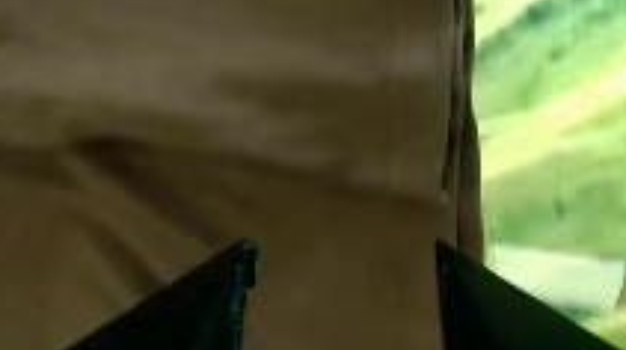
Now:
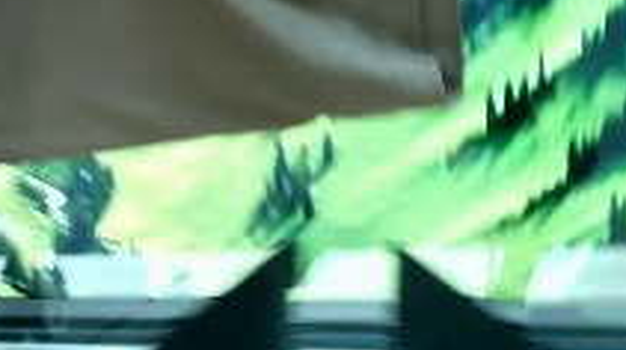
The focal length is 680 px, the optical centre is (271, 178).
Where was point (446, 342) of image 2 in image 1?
on the gripper
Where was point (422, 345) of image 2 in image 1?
on the gripper
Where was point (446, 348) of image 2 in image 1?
on the gripper
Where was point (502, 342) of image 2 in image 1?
on the gripper
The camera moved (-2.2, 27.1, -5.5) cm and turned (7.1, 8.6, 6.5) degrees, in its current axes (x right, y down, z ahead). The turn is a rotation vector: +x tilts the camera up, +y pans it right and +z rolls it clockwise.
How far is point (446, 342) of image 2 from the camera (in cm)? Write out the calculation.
Same point in image 1: it moves with the camera, so can't triangulate
Estimated depth ≈ 11.2 cm
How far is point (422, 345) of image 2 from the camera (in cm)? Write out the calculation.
Same point in image 1: it moves with the camera, so can't triangulate
Estimated depth ≈ 12.7 cm
